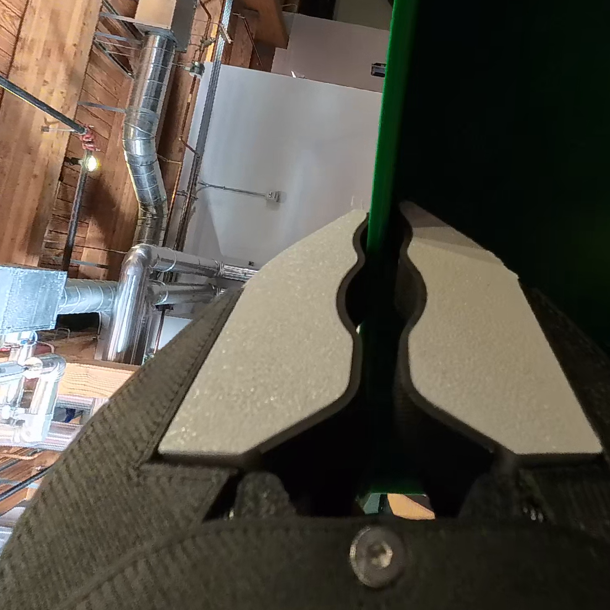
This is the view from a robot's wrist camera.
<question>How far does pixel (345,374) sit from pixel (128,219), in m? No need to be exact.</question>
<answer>4.52m</answer>
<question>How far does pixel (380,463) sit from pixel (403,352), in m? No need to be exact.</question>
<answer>0.08m</answer>
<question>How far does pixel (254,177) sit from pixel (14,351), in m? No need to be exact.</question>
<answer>2.75m</answer>
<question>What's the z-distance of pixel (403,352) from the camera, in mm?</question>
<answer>78mm</answer>
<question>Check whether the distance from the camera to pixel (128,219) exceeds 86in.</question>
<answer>yes</answer>
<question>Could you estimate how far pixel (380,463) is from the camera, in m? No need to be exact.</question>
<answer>0.15m</answer>
